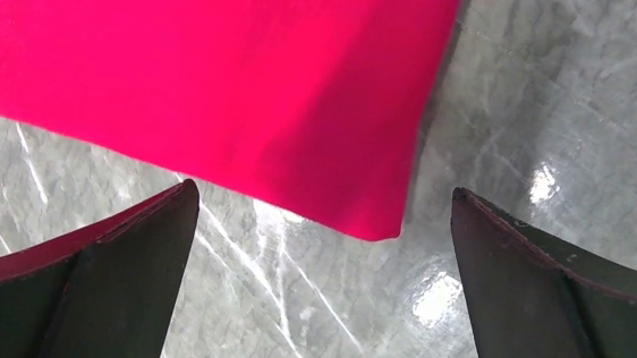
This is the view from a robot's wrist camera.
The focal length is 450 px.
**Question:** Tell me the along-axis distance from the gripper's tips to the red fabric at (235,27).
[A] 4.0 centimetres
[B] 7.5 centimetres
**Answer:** B

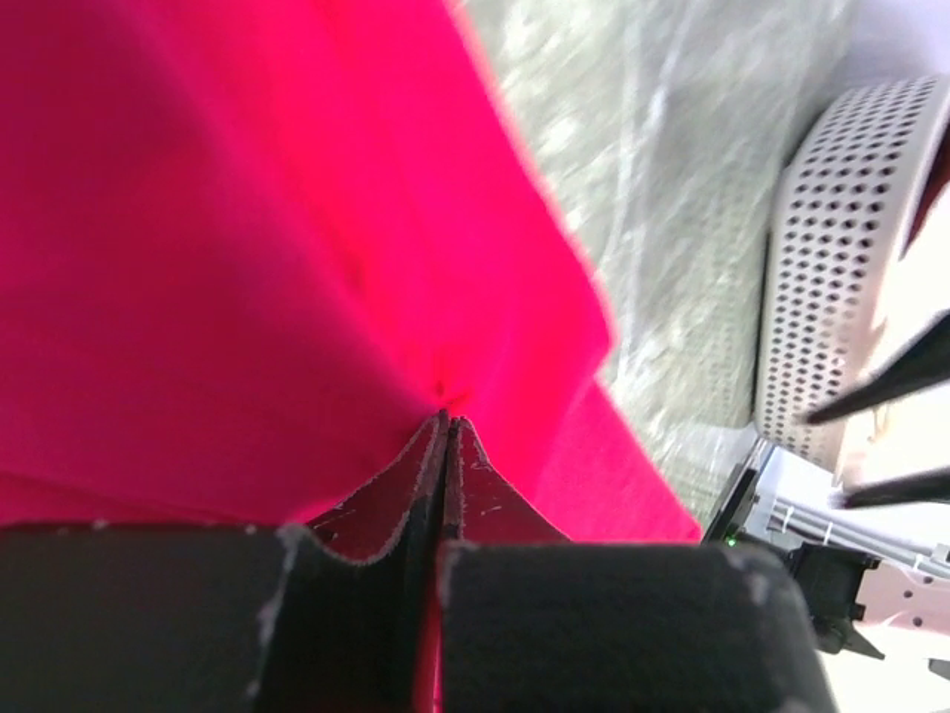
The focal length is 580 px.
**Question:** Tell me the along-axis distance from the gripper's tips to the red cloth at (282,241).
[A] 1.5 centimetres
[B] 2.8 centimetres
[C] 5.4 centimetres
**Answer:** A

